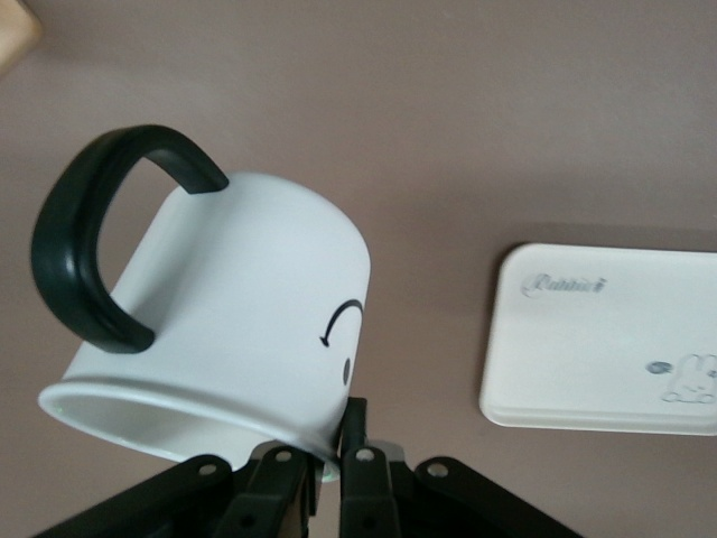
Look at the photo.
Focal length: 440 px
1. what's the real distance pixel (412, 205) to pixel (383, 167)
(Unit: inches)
1.9 in.
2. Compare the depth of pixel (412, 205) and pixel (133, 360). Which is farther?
Pixel (412, 205).
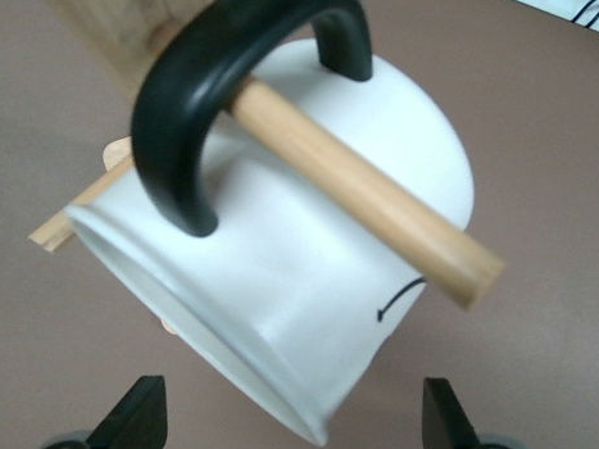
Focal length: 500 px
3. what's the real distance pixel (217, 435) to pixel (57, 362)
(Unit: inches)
5.3 in.
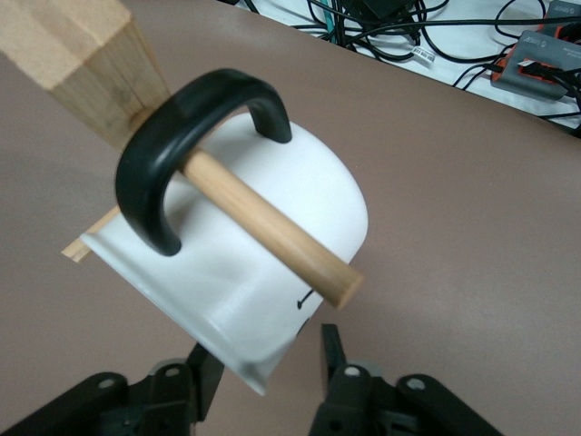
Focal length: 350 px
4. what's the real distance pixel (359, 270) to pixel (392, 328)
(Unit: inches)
3.1 in.
